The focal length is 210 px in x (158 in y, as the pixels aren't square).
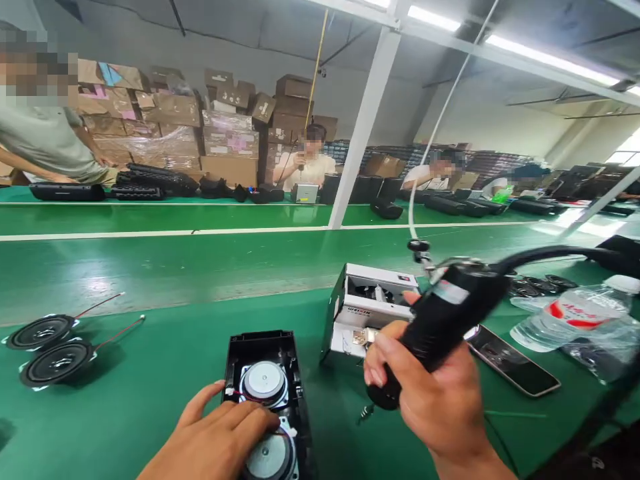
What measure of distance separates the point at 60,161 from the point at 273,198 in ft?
3.753

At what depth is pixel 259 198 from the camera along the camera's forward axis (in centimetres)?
118.5

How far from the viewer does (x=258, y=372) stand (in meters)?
0.268

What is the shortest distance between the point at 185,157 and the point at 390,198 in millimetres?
2796

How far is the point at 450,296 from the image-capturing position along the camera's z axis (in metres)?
0.171

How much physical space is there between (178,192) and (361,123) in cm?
102.2

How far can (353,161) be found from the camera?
0.740 metres

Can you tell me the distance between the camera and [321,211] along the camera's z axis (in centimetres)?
135.0

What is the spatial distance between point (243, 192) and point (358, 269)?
104.5cm

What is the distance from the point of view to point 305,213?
4.207ft

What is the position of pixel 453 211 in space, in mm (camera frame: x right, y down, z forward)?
(866, -253, 1514)

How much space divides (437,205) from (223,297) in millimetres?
1540

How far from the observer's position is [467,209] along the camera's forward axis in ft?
4.851

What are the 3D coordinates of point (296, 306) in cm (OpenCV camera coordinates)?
(-5.0, 18.1, 42.7)

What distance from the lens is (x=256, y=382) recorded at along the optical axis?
0.258 metres

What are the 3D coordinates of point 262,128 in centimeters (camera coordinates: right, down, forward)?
(-88.1, -223.5, 308.6)

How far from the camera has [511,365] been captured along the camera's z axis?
0.530 meters

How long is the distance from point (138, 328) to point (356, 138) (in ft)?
2.841
